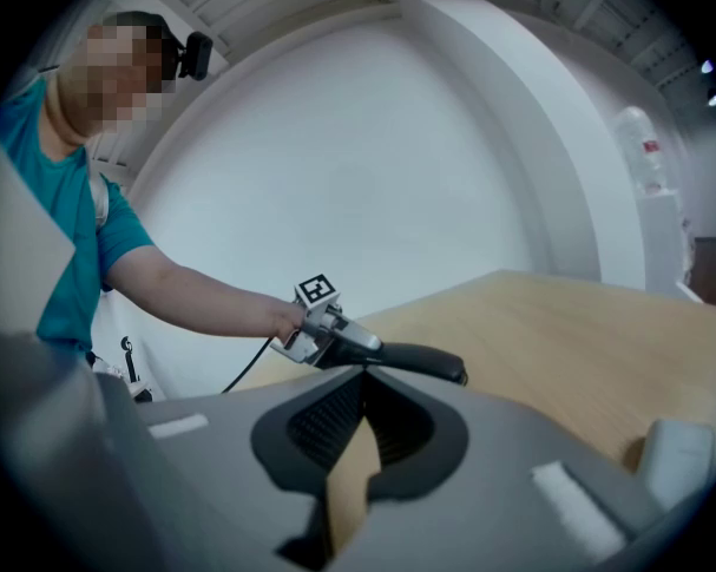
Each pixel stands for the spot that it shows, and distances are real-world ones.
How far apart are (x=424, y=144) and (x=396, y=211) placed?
12.96 inches

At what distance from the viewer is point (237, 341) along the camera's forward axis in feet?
2.841

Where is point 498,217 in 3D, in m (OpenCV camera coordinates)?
(0.567, -0.278, 0.582)

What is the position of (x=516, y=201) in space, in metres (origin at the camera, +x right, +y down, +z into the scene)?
(0.664, -0.359, 0.556)

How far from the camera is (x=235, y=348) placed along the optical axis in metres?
0.878

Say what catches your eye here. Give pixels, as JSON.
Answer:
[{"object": "black cord", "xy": [248, 367]}, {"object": "handset", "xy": [424, 362]}]

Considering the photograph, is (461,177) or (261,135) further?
(261,135)

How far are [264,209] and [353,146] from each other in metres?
0.484

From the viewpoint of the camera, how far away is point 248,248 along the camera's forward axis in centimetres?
78.0

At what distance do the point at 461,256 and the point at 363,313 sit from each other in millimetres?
451

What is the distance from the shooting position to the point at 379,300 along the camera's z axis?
0.702 m

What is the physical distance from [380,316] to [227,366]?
39.92 inches

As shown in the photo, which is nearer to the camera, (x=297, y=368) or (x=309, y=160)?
(x=297, y=368)

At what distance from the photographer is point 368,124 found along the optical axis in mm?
623

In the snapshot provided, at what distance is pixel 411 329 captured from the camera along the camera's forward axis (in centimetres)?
42.4

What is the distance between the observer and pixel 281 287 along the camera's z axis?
0.772m

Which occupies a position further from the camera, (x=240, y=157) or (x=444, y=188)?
(x=240, y=157)

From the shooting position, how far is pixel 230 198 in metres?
0.769
